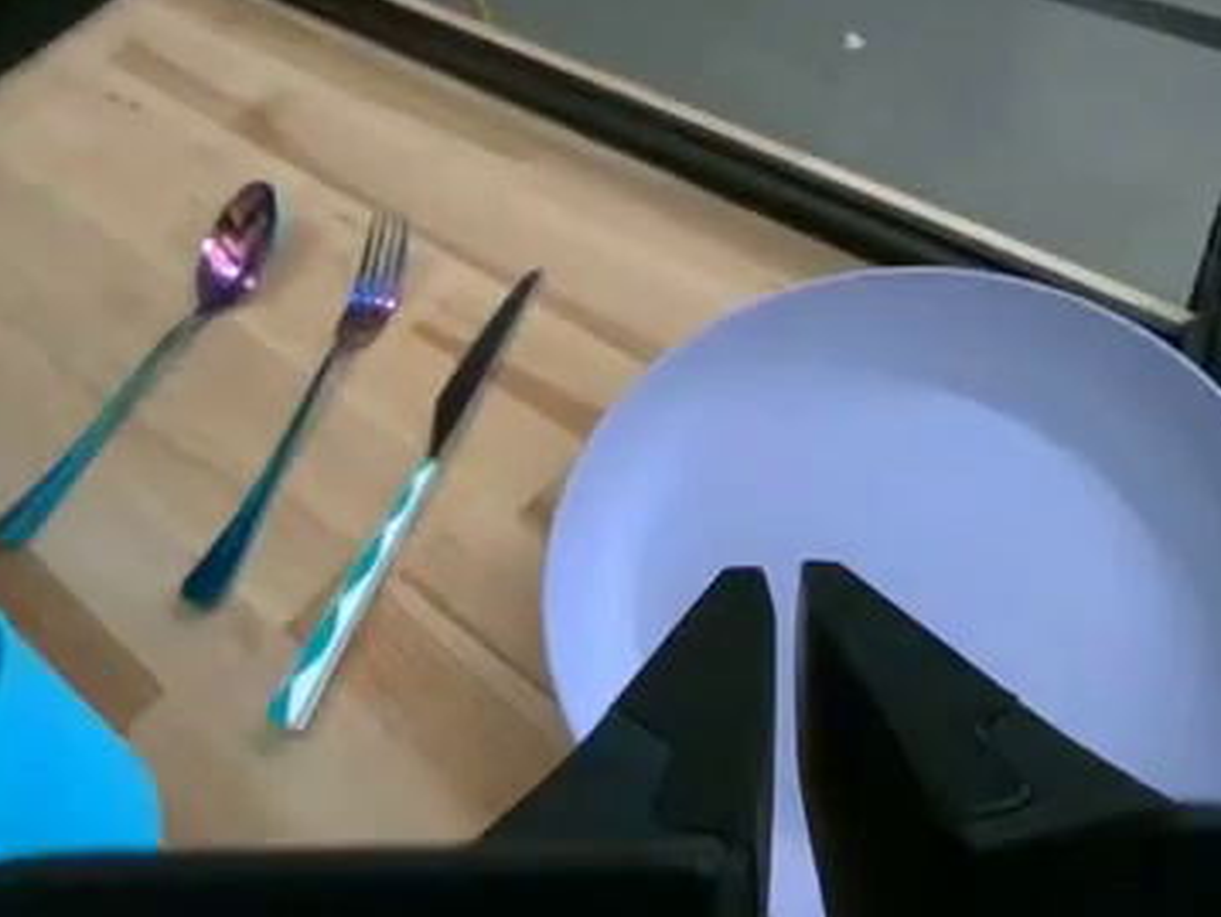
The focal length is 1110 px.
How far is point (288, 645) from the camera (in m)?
0.425
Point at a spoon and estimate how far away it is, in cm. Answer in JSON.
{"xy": [243, 233], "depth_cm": 53.6}
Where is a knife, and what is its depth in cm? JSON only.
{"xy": [318, 659], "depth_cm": 40.8}
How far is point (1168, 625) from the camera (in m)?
0.366
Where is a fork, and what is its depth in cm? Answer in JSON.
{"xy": [380, 281], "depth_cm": 52.3}
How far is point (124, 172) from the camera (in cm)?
61.7
